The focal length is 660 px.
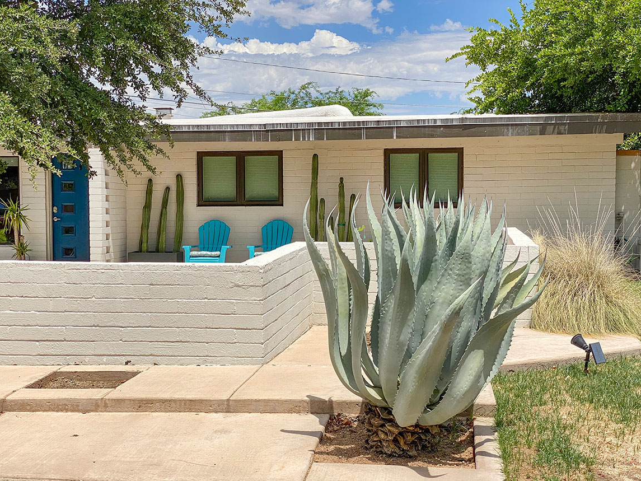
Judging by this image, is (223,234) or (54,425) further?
(223,234)

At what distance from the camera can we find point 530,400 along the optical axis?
15.9 feet

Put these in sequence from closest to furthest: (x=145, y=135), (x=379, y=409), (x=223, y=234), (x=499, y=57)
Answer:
(x=379, y=409)
(x=145, y=135)
(x=223, y=234)
(x=499, y=57)

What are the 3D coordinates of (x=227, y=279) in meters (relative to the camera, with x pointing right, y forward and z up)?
(-0.79, 5.62, -0.33)

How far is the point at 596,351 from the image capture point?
17.6ft

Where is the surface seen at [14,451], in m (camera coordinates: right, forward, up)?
(-1.81, 3.94, -1.25)

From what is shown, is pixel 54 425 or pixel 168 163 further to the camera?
pixel 168 163

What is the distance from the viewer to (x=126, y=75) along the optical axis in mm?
7966

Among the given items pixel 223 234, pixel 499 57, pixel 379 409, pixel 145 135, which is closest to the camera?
pixel 379 409

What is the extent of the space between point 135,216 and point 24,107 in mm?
6882

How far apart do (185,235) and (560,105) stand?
9451 millimetres

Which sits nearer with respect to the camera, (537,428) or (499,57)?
(537,428)

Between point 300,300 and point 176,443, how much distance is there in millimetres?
3203

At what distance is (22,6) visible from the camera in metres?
6.50

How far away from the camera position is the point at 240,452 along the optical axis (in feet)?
12.7

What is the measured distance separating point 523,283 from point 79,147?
5836mm

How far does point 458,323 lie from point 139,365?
3186 mm

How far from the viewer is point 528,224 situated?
12.0 m

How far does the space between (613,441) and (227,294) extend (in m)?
3.12

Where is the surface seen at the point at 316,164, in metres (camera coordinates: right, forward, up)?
(-0.07, 12.48, 1.43)

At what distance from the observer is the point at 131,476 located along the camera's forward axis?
3.54m

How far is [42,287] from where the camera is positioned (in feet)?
19.0

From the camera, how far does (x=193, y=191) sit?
12893mm
